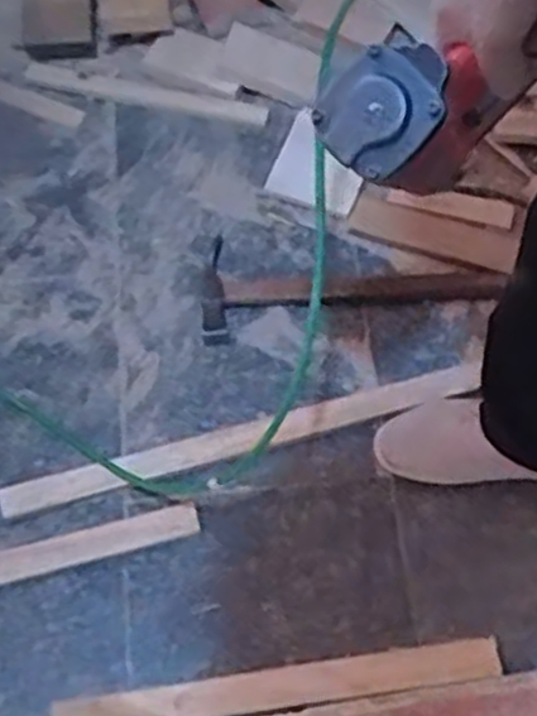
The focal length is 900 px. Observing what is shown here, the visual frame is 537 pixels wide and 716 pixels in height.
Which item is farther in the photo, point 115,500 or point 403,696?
point 115,500

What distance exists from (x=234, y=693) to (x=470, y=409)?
400 millimetres

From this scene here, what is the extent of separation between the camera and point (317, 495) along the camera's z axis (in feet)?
3.397

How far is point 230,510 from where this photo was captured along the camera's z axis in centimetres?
103.9

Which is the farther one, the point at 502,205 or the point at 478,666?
the point at 502,205

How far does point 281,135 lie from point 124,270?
0.294 m

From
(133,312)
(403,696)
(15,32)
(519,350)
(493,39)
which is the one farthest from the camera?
(15,32)

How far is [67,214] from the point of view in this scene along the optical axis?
1275mm

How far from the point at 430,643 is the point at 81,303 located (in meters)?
0.613

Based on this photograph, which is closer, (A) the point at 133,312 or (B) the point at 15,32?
(A) the point at 133,312

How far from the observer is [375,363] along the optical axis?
1.124 meters

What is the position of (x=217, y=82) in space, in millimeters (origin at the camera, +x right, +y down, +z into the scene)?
(-72, -397, 1306)

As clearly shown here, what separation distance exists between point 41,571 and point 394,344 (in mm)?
497

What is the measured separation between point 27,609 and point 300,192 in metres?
0.641

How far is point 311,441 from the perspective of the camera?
106.5 centimetres

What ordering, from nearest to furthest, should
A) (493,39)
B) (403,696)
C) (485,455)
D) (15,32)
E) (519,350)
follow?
(493,39), (519,350), (403,696), (485,455), (15,32)

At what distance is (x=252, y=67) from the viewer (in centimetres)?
131.0

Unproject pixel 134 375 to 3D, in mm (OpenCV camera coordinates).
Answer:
(-164, 21, 1129)

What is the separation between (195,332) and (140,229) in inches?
7.29

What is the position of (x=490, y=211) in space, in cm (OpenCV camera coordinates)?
(30.4, -20.0, 121.4)

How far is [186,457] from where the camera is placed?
108.6 centimetres

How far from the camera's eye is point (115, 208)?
4.101ft

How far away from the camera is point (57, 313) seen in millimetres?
1200
